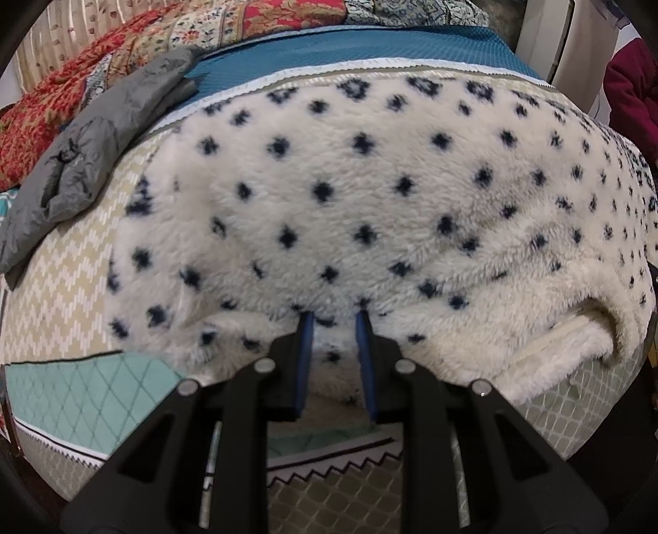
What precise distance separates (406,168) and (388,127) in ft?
0.06

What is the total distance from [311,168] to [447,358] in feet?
0.32

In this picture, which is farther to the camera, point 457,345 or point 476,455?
point 457,345

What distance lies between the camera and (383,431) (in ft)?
0.33

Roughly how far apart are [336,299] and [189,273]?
64 millimetres

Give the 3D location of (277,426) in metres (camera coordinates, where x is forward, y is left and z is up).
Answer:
(0.099, 0.025, -0.077)

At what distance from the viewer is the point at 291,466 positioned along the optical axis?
9.3 centimetres

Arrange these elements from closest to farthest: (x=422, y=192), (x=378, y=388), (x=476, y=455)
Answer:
(x=476, y=455), (x=378, y=388), (x=422, y=192)

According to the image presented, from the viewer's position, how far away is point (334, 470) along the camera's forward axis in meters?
0.09

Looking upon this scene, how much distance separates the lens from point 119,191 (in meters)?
0.20

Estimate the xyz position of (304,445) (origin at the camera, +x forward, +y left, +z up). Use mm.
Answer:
(99, 13, -88)

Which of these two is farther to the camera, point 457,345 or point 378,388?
point 457,345

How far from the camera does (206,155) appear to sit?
0.09 m

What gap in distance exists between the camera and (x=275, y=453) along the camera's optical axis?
0.317 ft

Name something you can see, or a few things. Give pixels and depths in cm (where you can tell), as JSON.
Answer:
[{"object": "spotted fleece garment", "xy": [370, 197], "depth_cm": 9.5}, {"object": "patterned bedspread", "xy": [82, 394]}]

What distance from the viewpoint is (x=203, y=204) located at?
0.09 meters

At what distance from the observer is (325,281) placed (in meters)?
0.11

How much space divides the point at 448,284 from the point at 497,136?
2.79 inches
